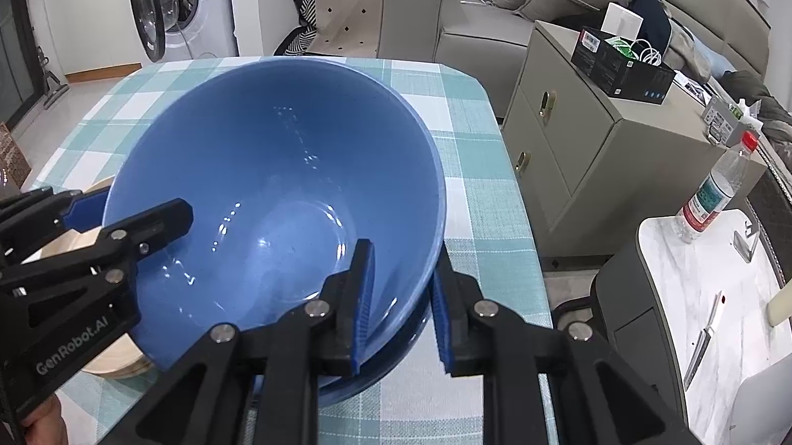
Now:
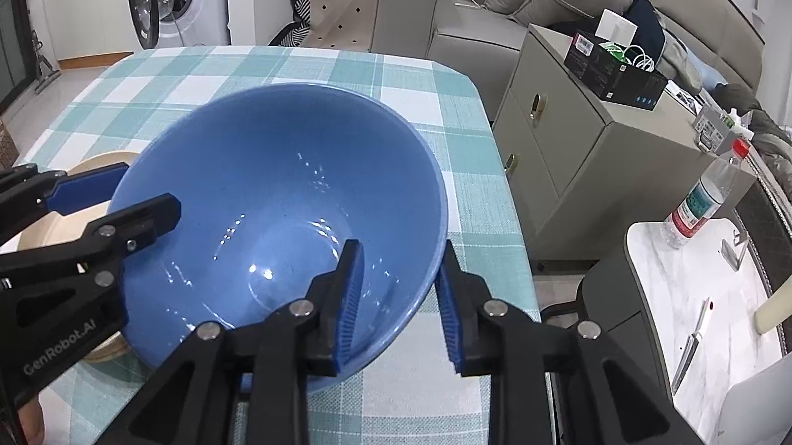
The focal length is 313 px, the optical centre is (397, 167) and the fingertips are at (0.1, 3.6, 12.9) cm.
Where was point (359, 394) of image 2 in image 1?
[377, 400]
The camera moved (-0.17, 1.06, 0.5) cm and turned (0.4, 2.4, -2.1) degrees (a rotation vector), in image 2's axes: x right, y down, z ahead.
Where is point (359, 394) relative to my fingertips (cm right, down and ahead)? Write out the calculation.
Same point in image 1: (377, 400)
Lens distortion: too large to triangulate
Depth ≈ 15.6 cm
Right of the camera ≈ -2.3 cm
Down from the camera ≈ 14.1 cm
From the fingertips = (right, down, depth) − fingertips = (-2.3, 14.1, 15.6) − (0.1, 3.6, 12.9) = (-2.4, 10.5, 2.7) cm
Between the fingers? no
